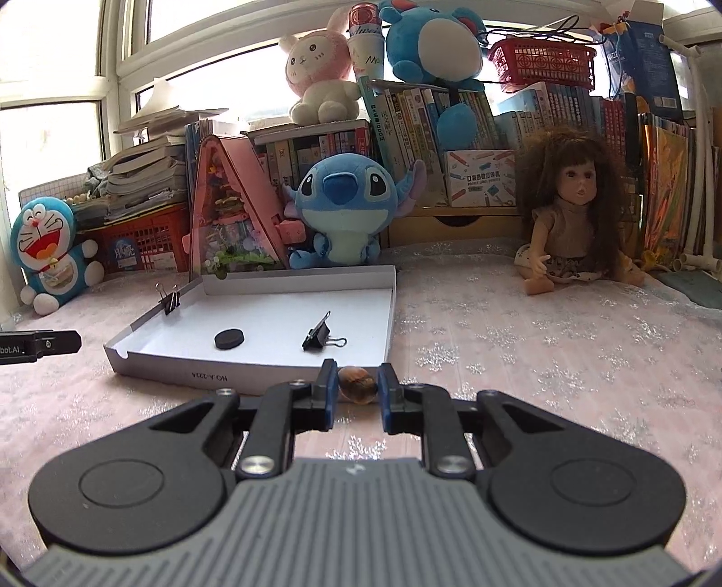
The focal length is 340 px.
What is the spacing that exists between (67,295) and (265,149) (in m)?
0.526

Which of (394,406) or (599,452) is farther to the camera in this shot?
(394,406)

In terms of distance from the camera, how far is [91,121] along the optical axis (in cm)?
64.6

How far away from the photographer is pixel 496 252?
50.2 cm

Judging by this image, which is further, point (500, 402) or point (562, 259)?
point (562, 259)

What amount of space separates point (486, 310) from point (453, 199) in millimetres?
232

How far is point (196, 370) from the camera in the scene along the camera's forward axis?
0.855 feet

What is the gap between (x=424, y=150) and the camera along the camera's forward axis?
556 millimetres

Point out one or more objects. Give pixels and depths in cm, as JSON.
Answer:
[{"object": "brown bead", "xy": [358, 384], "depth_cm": 13.0}]

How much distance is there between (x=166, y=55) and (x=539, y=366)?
1047 mm

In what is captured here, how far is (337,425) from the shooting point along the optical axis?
9.10 inches

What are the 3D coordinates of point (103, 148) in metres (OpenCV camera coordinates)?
(-0.743, -0.408, 0.709)

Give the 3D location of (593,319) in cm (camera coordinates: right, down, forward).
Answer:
(26.9, 3.5, 31.3)

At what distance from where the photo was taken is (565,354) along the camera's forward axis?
0.269 m

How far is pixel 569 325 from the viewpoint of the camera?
0.311m

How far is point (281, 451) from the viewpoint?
6.1 centimetres

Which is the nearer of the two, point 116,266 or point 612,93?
point 612,93

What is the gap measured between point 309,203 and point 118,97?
0.825 metres
